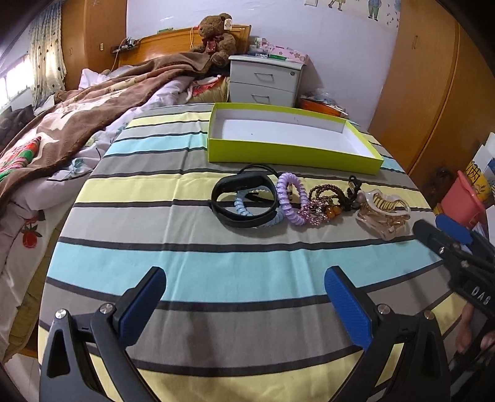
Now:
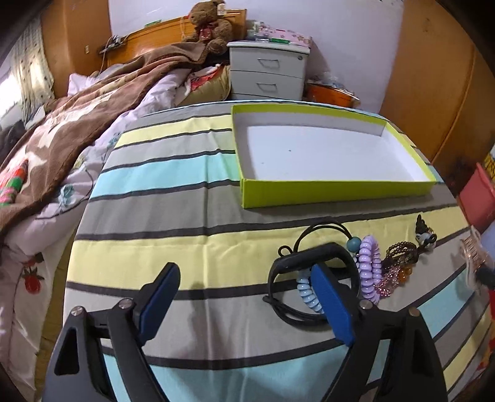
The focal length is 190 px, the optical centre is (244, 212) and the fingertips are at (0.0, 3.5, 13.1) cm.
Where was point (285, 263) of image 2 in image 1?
[224, 180]
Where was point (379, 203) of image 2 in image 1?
[319, 170]
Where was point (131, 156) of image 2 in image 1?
[138, 133]
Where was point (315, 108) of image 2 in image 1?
[286, 108]
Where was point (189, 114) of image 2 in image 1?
[185, 109]
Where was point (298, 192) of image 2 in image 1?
[246, 151]
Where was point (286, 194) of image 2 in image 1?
[238, 152]
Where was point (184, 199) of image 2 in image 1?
[171, 156]
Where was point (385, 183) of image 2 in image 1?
[325, 151]
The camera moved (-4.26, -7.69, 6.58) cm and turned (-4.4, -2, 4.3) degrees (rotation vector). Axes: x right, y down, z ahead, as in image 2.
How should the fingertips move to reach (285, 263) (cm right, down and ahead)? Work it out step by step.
In image 1: (224, 180)
Lens distortion: small
With the camera's turn undone = (224, 180) rotated by (4.4, 2, -4.3) degrees = (227, 166)
Parallax in y = 166 − 263 = -97 px
Pixels from centre = 166 − 212 = -46 px
Depth = (focal length × move down − pixels from centre × move ahead) / parallax = (190 × (-7.69) − (-46) × 6.58) / (-97) = (-1461.1 − (-302.68)) / (-97) = -1158.42 / (-97) = 11.9 cm
Right of the camera ≈ 2.7 cm
Down from the camera ≈ 3.4 cm
From the fingertips = (right, down, depth) − fingertips = (2.7, 3.4, 11.9) − (0.0, 3.5, 13.1) = (2.7, -0.1, -1.2) cm
Would the fingertips close on that exact spot? maybe
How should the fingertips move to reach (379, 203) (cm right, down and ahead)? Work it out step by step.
In image 1: (319, 170)
Lens distortion: too large to triangulate
Depth ≈ 17.6 cm
Right of the camera ≈ 15.2 cm
Down from the camera ≈ -1.1 cm
From the fingertips = (right, down, depth) − fingertips = (15.2, -1.1, 17.6) − (0.0, 3.5, 13.1) = (15.2, -4.6, 4.5) cm
Would the fingertips close on that exact spot? no
